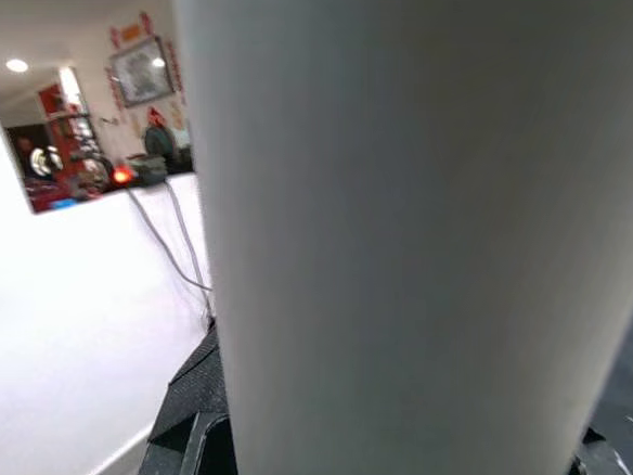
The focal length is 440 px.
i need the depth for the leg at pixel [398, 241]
0.04 metres

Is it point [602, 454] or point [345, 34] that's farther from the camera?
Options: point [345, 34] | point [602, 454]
point [602, 454]

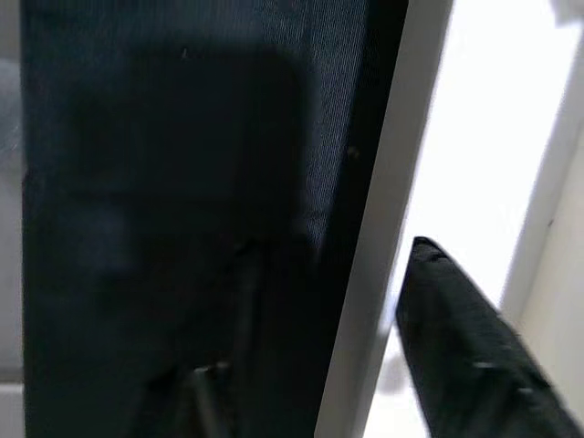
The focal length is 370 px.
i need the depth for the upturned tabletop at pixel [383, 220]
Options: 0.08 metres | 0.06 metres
0.08 metres

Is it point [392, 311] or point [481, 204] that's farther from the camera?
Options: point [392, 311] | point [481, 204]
point [481, 204]

